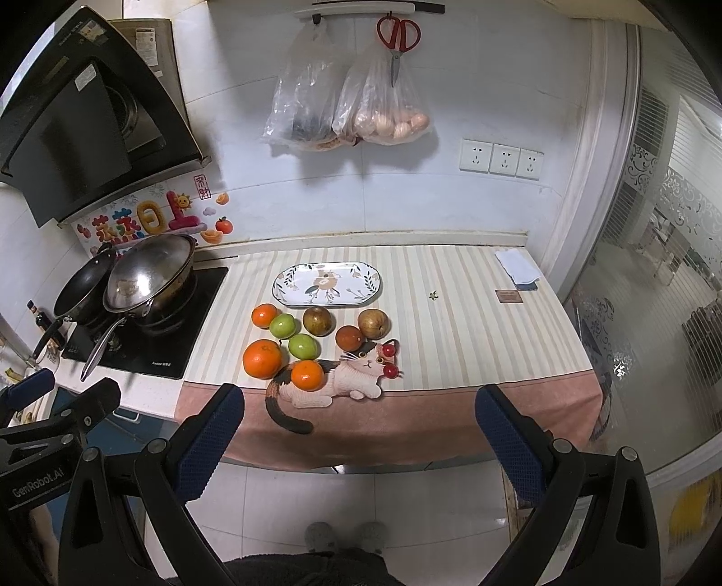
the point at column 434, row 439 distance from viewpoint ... 48.4 centimetres.
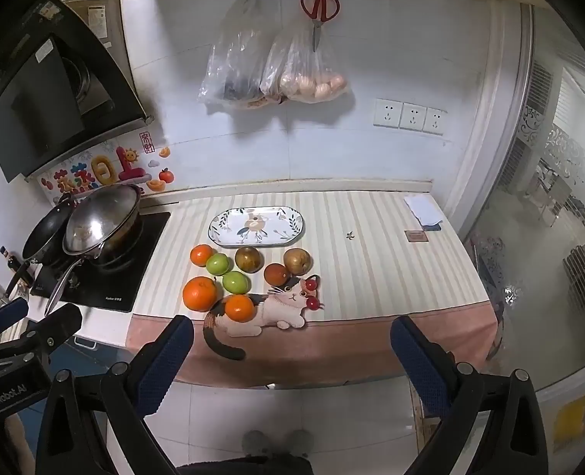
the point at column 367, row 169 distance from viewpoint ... 78.1 centimetres.
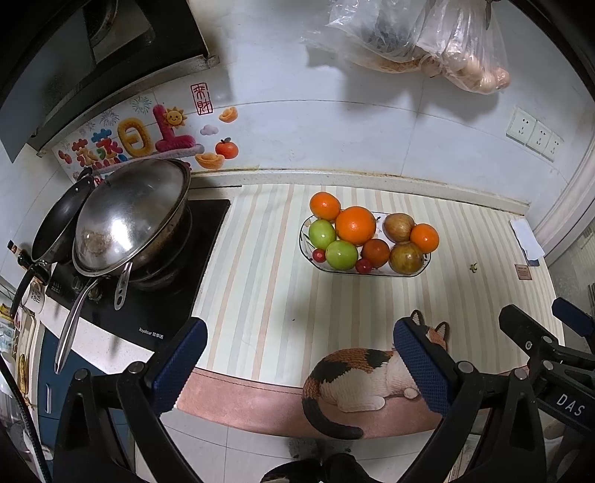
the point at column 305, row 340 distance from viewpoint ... 37.1 centimetres.
